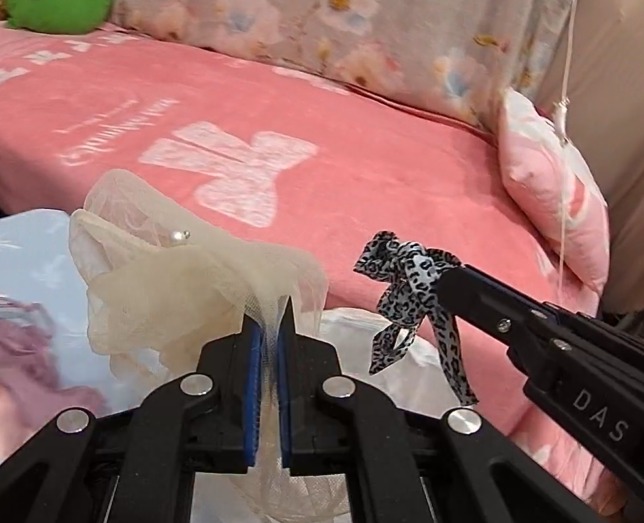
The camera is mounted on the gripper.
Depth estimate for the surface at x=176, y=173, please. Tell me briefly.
The surface at x=176, y=173 is at a depth of 0.508 meters.

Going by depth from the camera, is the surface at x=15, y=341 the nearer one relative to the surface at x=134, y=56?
Yep

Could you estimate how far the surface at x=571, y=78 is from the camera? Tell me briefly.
The z-distance from the camera to the surface at x=571, y=78 is 0.767 meters.

